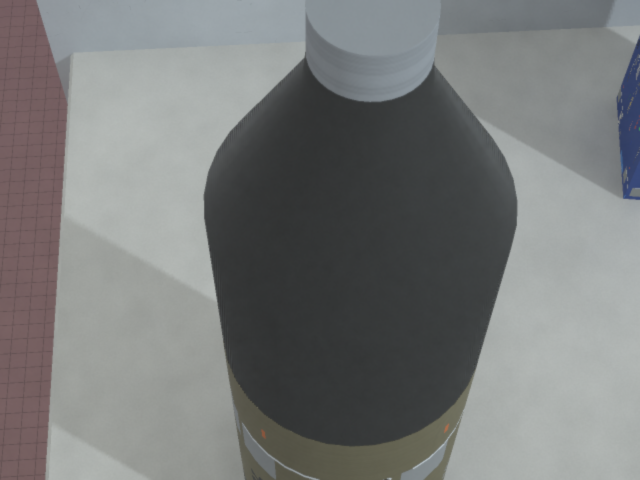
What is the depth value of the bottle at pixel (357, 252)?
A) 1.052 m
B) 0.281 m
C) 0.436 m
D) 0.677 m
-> B) 0.281 m
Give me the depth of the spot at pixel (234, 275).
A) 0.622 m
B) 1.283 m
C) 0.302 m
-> C) 0.302 m
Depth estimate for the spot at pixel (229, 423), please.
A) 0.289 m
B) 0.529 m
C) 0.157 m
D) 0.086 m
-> B) 0.529 m
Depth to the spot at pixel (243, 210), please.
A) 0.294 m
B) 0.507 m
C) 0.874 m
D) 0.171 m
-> A) 0.294 m
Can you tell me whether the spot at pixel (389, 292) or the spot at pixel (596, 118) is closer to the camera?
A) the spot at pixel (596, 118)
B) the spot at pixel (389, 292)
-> B) the spot at pixel (389, 292)
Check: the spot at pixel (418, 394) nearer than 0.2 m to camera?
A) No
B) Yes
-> A) No
